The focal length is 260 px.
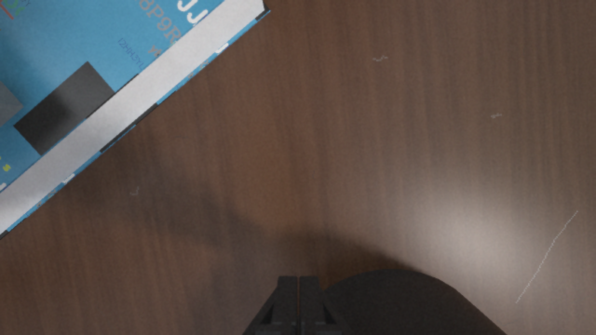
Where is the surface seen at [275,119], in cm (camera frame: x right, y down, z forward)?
(-1.0, -2.1, 11.4)

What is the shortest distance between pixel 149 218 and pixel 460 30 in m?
0.162

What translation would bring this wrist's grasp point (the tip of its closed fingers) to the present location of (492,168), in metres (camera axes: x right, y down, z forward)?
(0.090, -0.046, 0.024)

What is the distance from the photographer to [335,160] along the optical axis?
116 millimetres

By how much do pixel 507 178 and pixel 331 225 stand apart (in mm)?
84

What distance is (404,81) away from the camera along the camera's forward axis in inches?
4.47

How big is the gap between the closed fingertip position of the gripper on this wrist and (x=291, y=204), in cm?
3.8

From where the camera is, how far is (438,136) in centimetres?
11.6

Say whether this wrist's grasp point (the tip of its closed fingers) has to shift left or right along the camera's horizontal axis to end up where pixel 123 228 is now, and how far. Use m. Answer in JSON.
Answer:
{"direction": "left", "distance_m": 0.080}

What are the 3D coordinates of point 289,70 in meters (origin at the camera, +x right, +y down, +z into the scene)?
(-0.004, -0.043, 0.112)

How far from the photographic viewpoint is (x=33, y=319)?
0.392ft

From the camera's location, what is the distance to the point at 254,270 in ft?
0.394

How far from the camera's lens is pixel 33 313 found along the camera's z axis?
119 millimetres

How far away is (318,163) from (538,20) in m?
0.115

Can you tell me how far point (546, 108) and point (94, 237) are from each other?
0.703 ft

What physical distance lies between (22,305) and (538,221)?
0.245 metres

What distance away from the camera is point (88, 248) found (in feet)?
0.384

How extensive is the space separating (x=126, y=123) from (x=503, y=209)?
6.87 inches

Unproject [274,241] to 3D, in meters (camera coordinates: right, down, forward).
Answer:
(-0.011, 0.034, 0.119)

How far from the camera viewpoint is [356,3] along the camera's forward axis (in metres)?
0.110

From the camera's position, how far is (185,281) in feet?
0.393
